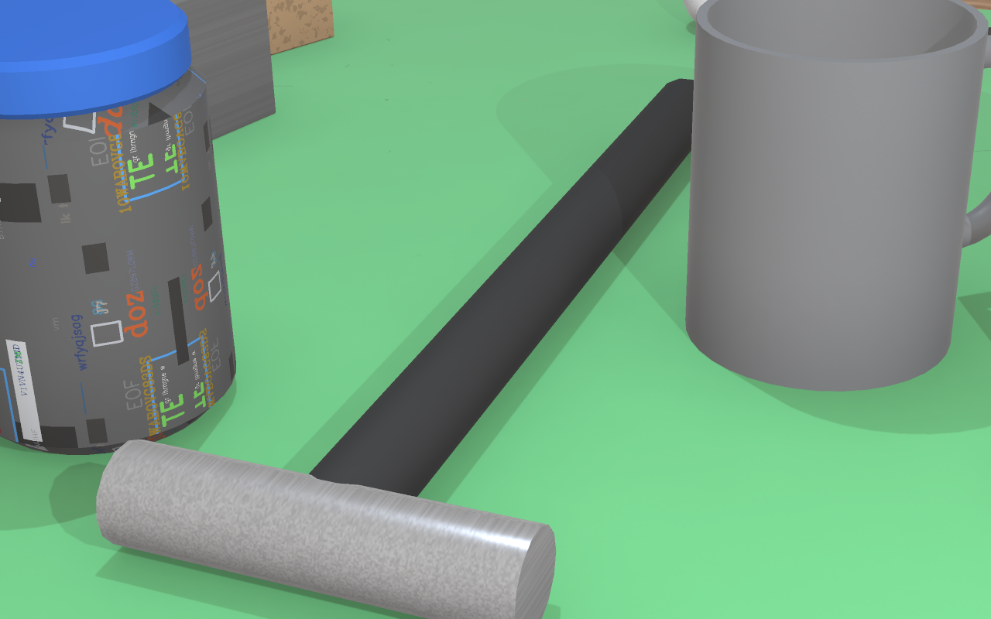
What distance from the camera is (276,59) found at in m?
0.76

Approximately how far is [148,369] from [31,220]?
5.3 cm

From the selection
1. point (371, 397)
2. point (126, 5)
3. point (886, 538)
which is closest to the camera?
point (886, 538)

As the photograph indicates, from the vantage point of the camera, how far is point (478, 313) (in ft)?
1.52

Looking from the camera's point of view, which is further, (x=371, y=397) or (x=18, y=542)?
(x=371, y=397)

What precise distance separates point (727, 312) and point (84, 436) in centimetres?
18.7

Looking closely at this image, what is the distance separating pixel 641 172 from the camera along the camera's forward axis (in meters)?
0.57

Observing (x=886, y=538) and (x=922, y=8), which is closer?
(x=886, y=538)

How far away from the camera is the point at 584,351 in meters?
0.49

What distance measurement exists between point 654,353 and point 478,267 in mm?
84

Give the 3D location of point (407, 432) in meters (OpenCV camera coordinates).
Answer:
(-0.022, 0.031, 0.410)

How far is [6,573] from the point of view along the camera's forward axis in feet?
1.31

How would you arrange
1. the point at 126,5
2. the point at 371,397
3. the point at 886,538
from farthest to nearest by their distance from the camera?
the point at 371,397 → the point at 126,5 → the point at 886,538

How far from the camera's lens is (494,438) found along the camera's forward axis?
0.45 metres

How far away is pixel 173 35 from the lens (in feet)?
1.37

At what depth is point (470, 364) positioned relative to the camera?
1.451 feet

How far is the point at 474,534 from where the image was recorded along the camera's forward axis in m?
0.36

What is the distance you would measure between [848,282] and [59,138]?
0.712 feet

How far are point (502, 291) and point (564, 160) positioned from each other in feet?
0.56

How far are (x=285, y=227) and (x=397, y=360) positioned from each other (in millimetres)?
112

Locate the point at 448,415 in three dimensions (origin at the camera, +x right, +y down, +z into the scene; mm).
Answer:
(-12, 28, 425)

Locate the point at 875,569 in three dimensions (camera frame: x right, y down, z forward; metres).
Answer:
(0.092, 0.063, 0.393)
